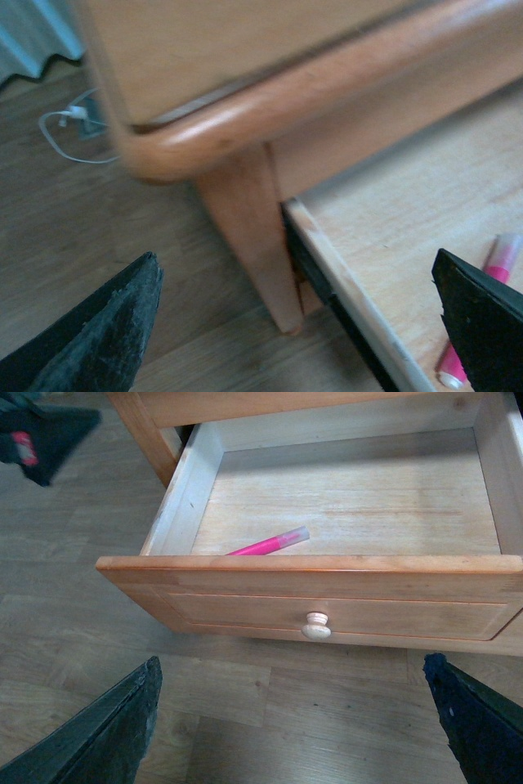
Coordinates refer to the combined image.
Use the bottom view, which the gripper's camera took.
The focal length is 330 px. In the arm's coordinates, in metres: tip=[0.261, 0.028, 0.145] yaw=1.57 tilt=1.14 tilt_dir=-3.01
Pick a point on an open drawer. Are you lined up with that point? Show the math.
Open drawer: at (311, 564)
Spot straight below the gripper: (347, 782)
Gap right in the image ≈ 0.004 m
Gap up in the image ≈ 0.104 m
Image right, in the arm's axes = (cos(yaw), sin(yaw)) = (cos(1.57), sin(1.57)) = (0.001, 1.000)
Image up, in the arm's axes = (-sin(yaw), cos(yaw)) = (-1.000, 0.001)
Move = gap right × image right + gap up × image up = 0.004 × (0.001, 1.000) + 0.104 × (-1.000, 0.001) = (-0.104, 0.004) m
Target = tip + move = (0.261, 0.028) + (-0.104, 0.004) = (0.157, 0.032) m
Distance to move = √((-0.104)² + 0.004²) = 0.104 m
Lined up (within 0.02 m)? 0.104 ≥ 0.02, so no
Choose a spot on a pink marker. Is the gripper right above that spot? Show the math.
Pink marker: at (267, 544)
Spot straight below the gripper: (347, 782)
Gap right in the image ≈ -0.050 m
Gap up in the image ≈ 0.211 m
Image right, in the arm's axes = (cos(yaw), sin(yaw)) = (cos(1.57), sin(1.57)) = (0.001, 1.000)
Image up, in the arm's axes = (-sin(yaw), cos(yaw)) = (-1.000, 0.001)
Move = gap right × image right + gap up × image up = -0.050 × (0.001, 1.000) + 0.211 × (-1.000, 0.001) = (-0.211, -0.050) m
Target = tip + move = (0.261, 0.028) + (-0.211, -0.050) = (0.050, -0.022) m
Distance to move = √((-0.211)² + (-0.050)²) = 0.217 m
Lined up (within 0.02 m)? 0.217 ≥ 0.02, so no
